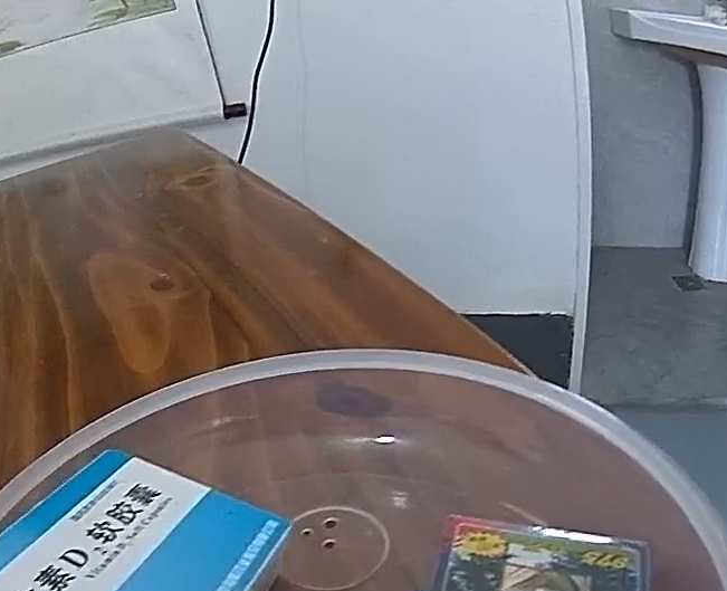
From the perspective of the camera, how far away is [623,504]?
0.625ft

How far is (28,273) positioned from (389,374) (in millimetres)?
334

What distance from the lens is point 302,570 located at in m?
0.20

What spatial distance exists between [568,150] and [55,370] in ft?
3.69

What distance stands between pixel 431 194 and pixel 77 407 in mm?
1077

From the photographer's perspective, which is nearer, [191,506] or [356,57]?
[191,506]

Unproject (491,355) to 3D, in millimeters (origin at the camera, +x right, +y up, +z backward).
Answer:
(58, -25, -307)

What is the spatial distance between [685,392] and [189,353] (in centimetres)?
149.1

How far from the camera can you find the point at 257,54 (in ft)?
3.95

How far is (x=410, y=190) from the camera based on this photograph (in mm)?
1307

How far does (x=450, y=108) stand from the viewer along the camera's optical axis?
1234 millimetres

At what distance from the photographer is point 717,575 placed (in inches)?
5.94

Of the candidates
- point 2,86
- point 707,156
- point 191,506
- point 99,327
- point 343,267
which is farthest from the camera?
point 707,156

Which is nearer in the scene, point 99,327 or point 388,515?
point 388,515

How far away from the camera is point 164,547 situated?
6.48 inches

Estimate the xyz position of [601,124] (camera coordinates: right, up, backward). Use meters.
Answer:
(0.766, 0.552, -2.050)

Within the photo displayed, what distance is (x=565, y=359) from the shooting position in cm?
146.2

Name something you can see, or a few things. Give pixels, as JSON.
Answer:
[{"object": "clear bowl", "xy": [708, 554]}]
